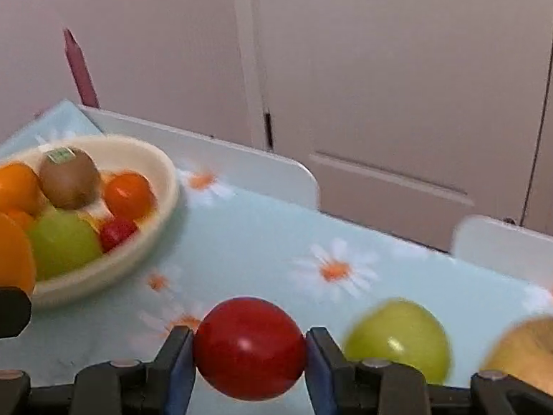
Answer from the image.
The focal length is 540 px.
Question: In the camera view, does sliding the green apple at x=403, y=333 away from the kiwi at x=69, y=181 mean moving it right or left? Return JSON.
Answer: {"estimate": "right"}

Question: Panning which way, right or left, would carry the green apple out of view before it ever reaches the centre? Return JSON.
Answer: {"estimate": "left"}

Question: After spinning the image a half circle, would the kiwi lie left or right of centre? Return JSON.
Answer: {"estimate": "right"}

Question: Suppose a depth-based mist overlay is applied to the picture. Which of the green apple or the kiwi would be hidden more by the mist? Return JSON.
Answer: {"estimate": "the kiwi"}

